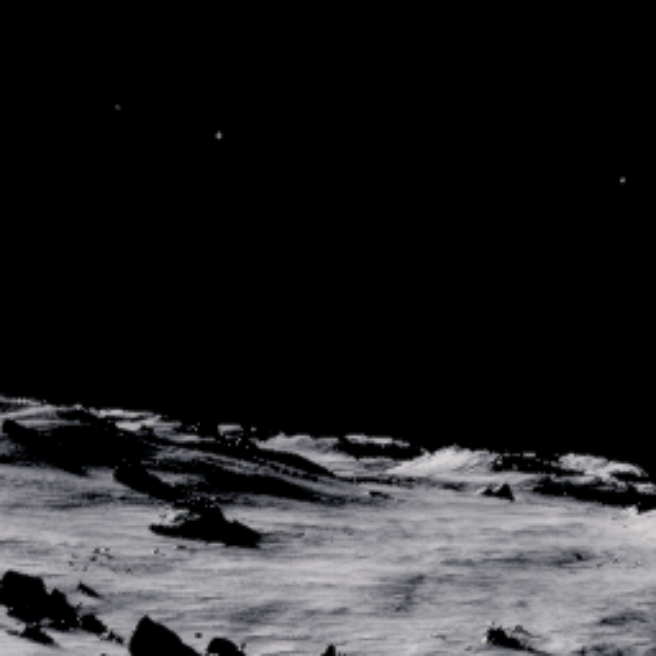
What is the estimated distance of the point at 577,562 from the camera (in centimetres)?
6826

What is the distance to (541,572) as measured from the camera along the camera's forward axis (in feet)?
196

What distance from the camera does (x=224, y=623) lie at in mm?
34459

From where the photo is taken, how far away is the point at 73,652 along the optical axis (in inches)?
1072

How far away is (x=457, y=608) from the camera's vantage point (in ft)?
138

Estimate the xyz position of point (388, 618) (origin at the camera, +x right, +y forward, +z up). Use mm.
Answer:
(2787, 38090, -14021)

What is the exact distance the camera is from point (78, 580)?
42.2 meters

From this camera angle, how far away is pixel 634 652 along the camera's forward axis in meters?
33.5

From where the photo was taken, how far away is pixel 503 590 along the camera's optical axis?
49487 millimetres

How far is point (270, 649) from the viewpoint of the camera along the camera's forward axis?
2998 centimetres
